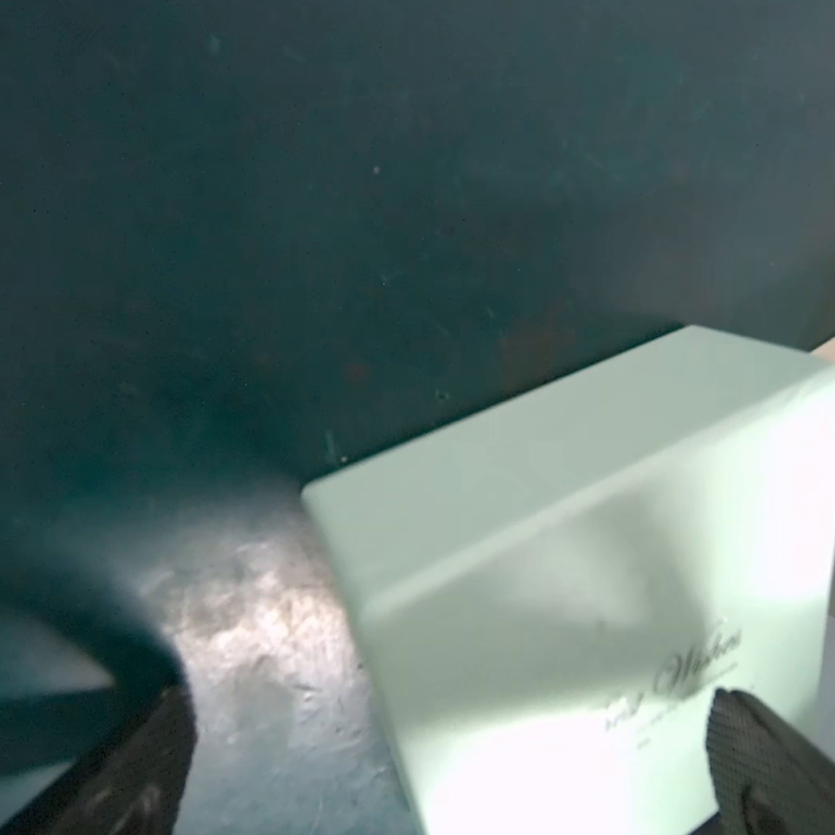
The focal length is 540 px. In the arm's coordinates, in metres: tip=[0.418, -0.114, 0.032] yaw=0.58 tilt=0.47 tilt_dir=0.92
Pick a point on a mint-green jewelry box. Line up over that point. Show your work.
Mint-green jewelry box: pixel (592, 535)
Where the gripper would land: (455, 726)
Error right in the image ~ 0.012 m
Error up in the image ~ 0.041 m
Image right, in the arm's axes = (cos(yaw), sin(yaw)) = (cos(0.58), sin(0.58)) = (0.836, 0.548)
Image up, in the arm's axes = (-sin(yaw), cos(yaw)) = (-0.548, 0.836)
Move = error right * image right + error up * image up = 0.012 * (0.836, 0.548) + 0.041 * (-0.548, 0.836) = (-0.012, 0.041) m
New position = tip + move = (0.418, -0.114) + (-0.012, 0.041) = (0.406, -0.073) m
Length of the move = sqrt((-0.012)**2 + 0.041**2) = 0.043 m
Lined up to begin with (within 0.02 m)? 0.043 >= 0.02, so no
